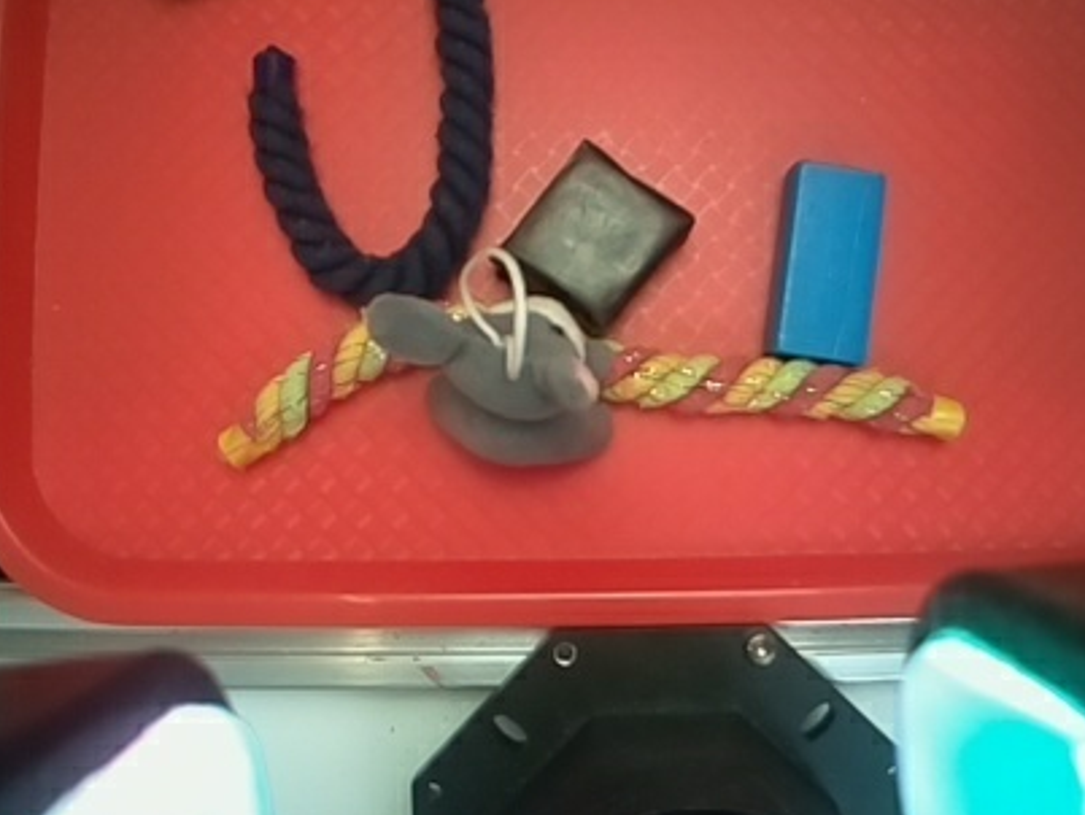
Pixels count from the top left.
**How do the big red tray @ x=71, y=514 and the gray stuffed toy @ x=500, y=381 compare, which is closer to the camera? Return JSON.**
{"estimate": "gray stuffed toy"}

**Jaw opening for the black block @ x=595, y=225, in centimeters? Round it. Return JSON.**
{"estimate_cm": 4}

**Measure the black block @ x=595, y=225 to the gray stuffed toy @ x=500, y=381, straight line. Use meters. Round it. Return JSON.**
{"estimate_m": 0.06}

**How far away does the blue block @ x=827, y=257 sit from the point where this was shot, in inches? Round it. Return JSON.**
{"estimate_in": 11}

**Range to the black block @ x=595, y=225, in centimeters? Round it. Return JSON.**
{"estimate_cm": 26}

